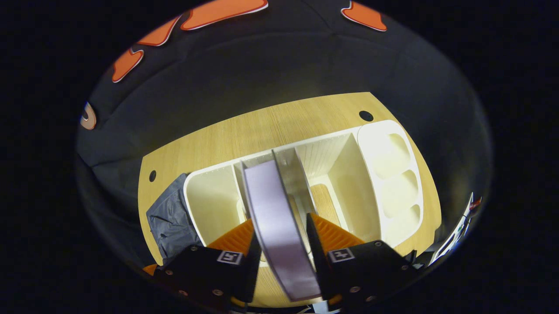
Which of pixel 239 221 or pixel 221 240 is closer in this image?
pixel 221 240

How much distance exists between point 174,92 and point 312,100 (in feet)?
1.43

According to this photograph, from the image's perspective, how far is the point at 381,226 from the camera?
13.5 cm

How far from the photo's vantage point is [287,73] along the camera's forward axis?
0.32 metres

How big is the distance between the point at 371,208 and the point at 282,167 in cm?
15.0

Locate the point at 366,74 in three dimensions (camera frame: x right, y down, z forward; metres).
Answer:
(0.316, -0.357, 0.345)

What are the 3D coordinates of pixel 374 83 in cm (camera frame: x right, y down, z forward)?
(38.5, -35.6, 38.3)

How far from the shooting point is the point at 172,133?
40.9cm

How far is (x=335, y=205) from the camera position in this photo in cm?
28.9

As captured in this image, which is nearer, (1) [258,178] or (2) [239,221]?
(1) [258,178]

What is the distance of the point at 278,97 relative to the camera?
16.28 inches

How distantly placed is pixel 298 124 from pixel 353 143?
24.6 centimetres

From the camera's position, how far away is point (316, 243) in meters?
0.09

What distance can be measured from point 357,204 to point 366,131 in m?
0.14

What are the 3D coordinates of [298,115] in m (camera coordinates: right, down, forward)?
(0.058, -0.160, 0.415)

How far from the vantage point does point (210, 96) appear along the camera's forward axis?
323mm

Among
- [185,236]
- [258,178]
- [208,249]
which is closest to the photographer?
[208,249]

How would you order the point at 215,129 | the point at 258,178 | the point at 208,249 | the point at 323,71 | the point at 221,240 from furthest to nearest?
the point at 215,129 → the point at 323,71 → the point at 258,178 → the point at 221,240 → the point at 208,249

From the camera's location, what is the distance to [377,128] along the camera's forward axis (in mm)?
169

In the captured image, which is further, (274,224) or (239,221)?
(239,221)

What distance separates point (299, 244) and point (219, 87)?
1.330ft

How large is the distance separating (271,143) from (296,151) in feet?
0.73

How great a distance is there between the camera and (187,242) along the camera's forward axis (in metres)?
0.25
